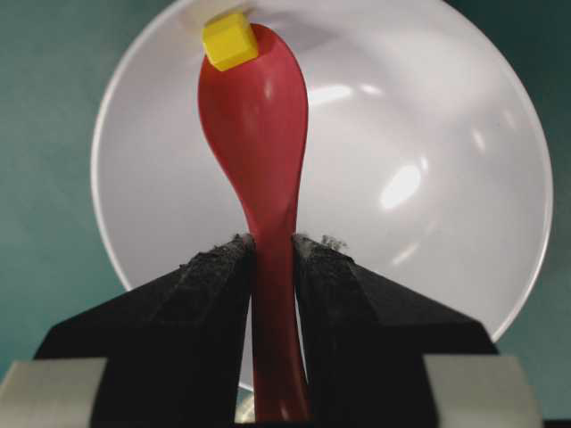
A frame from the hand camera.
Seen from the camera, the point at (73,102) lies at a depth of 0.267 meters.
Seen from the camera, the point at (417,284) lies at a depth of 0.222 meters.
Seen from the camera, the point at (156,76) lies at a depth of 0.196 meters.
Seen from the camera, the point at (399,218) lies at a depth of 0.235 meters.
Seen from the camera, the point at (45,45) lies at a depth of 0.259 meters.
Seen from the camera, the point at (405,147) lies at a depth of 0.223 meters.
